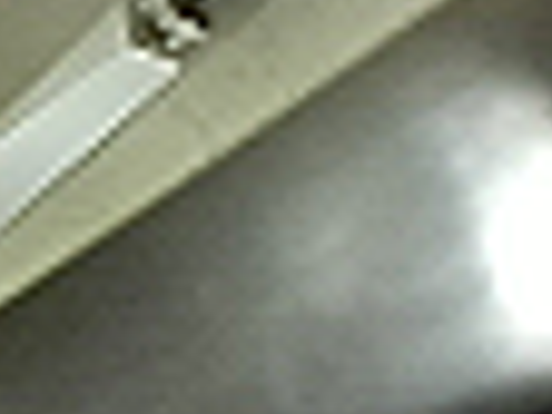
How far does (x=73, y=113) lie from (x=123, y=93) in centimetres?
6.5

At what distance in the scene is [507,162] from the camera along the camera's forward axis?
0.454ft

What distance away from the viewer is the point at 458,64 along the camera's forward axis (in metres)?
0.143

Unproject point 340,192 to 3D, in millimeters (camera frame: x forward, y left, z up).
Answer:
(143, -9, 2)

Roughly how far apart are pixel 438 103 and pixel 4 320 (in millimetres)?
92

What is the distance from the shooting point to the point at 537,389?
138 millimetres

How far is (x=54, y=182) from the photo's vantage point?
37.12 inches

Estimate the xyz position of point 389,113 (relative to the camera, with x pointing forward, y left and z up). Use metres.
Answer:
(0.144, -0.017, 0.014)

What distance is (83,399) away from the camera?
0.520 ft

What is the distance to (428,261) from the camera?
140 millimetres

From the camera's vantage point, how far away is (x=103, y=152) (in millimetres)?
929

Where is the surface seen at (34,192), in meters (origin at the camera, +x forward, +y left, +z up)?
(0.932, 0.259, 0.016)

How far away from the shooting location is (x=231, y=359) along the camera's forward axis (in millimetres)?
150

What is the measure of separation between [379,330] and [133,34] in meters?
0.686

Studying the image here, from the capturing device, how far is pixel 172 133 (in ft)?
2.899
